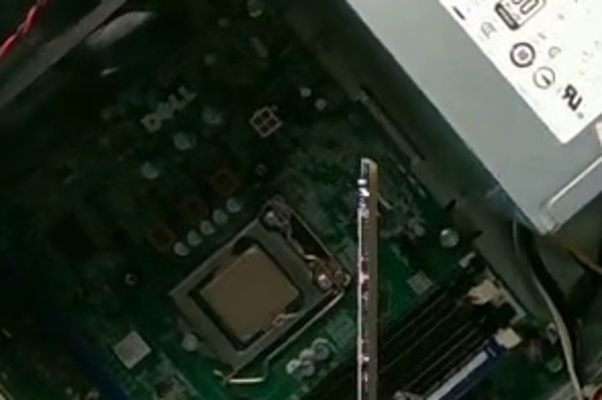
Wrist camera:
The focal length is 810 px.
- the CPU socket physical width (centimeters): 6.5
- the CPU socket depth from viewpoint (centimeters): 34.9
